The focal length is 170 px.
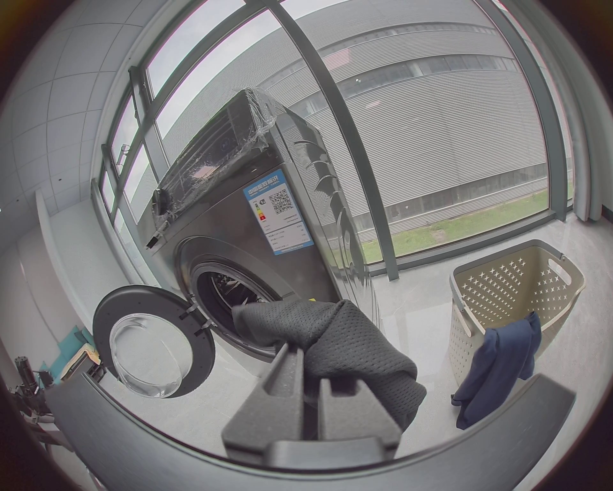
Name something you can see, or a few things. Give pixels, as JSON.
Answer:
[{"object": "single laundry basket", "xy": [510, 282]}]

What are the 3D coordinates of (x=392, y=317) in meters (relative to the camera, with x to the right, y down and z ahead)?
(0.412, 0.348, 0.699)

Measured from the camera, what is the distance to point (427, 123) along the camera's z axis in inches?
24.44

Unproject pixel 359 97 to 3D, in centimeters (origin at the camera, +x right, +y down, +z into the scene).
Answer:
(27.6, -77.0, 66.3)

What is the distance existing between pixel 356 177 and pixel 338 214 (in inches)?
22.81

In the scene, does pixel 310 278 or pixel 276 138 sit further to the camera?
pixel 310 278

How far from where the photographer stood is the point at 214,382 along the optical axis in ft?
2.24

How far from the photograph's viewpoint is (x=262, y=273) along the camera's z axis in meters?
0.29

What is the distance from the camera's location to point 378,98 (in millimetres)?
638

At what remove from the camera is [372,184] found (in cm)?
72.9

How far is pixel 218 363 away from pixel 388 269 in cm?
117.0

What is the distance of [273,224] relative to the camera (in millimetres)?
227

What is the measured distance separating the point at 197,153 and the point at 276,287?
26.4 centimetres

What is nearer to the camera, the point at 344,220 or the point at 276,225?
the point at 276,225

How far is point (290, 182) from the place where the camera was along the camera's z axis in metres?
0.20

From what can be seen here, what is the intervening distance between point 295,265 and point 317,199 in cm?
10.8

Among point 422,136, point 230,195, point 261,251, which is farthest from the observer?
point 422,136

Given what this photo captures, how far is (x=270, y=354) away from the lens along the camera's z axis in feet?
1.52
